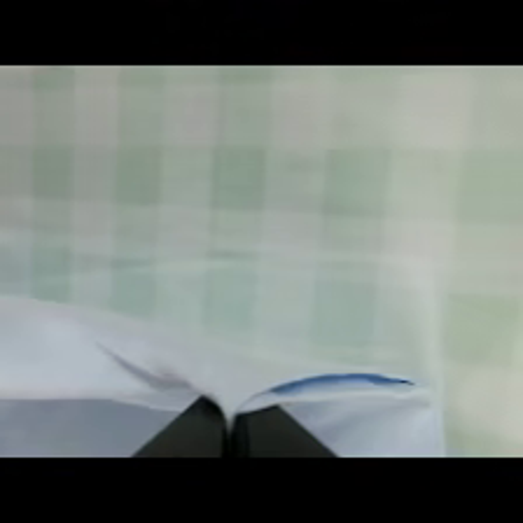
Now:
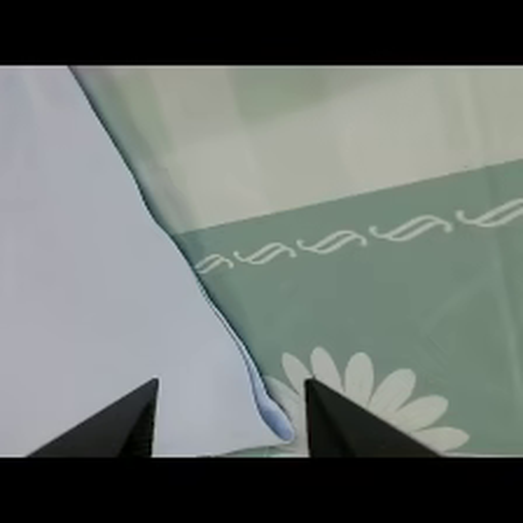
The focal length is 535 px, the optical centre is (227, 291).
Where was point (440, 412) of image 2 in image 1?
out of view
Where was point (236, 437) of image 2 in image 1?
out of view
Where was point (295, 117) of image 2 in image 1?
out of view
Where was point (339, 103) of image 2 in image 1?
out of view
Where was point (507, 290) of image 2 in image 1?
out of view
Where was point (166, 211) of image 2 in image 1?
out of view
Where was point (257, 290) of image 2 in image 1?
out of view
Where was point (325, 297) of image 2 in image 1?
out of view
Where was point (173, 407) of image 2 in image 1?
out of view
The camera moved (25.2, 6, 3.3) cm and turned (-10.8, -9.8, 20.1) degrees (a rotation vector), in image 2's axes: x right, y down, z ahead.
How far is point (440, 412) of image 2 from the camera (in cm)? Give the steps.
In image 1: out of view, so can't triangulate
Depth by eye ≈ 25.1 cm
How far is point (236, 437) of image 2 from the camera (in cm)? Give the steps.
In image 1: out of view, so can't triangulate
Depth by eye ≈ 32.8 cm
